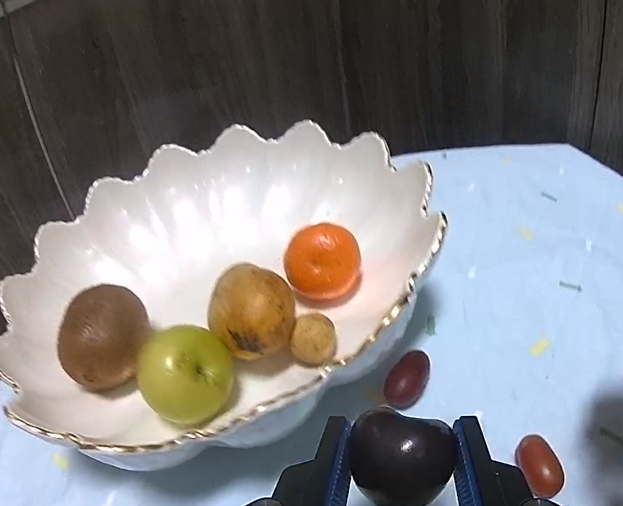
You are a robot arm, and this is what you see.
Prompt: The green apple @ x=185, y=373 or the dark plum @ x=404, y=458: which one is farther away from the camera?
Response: green apple

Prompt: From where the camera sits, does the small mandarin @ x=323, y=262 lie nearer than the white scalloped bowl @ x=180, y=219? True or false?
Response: true

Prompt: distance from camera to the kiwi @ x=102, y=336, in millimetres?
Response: 212

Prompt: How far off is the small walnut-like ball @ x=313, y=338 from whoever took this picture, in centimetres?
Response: 21.1

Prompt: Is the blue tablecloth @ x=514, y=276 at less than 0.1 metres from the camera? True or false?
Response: false

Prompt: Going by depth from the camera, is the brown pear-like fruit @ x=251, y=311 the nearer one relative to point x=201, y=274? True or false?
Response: true

